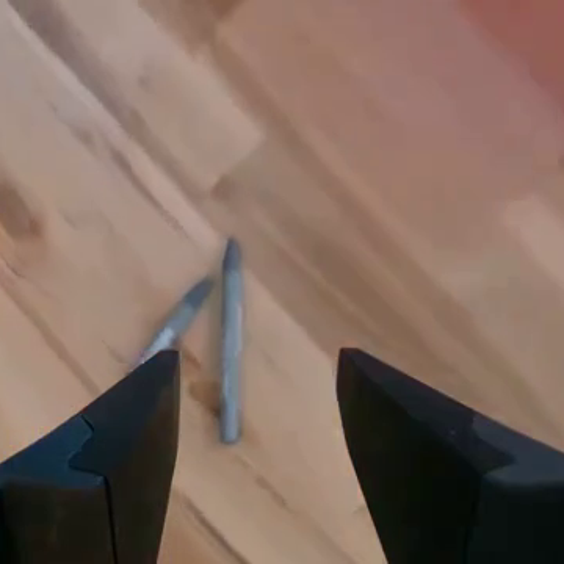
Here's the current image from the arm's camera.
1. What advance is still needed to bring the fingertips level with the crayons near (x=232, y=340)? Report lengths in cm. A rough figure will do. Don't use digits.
Ten centimetres
